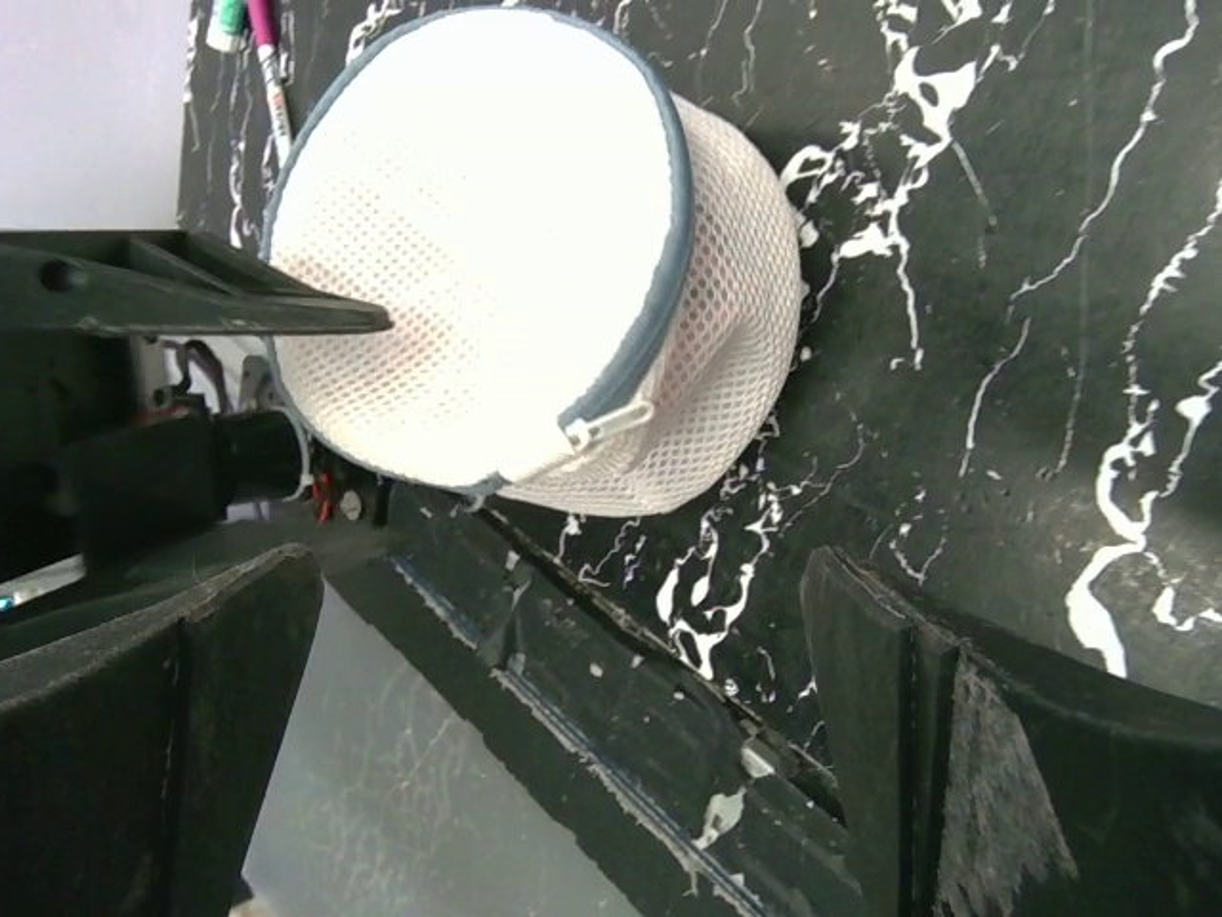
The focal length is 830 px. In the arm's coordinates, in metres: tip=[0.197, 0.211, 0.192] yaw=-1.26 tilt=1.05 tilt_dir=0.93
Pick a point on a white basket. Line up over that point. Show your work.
White basket: pixel (527, 201)
Spot straight below the gripper: (948, 480)
Gap right in the picture ≈ -0.077 m
Gap up in the picture ≈ 0.085 m
Picture right, in the arm's axes = (cos(yaw), sin(yaw)) = (cos(-1.26), sin(-1.26)) = (0.306, -0.952)
Picture up, in the arm's axes = (-sin(yaw), cos(yaw)) = (0.952, 0.306)
Move = gap right * picture right + gap up * picture up = -0.077 * (0.306, -0.952) + 0.085 * (0.952, 0.306) = (0.057, 0.099) m
Goal = tip + move = (0.197, 0.211) + (0.057, 0.099) = (0.254, 0.310) m
Distance to move = sqrt(0.057^2 + 0.099^2) = 0.114 m
Lined up already (within 0.02 m)? 0.114 >= 0.02, so no
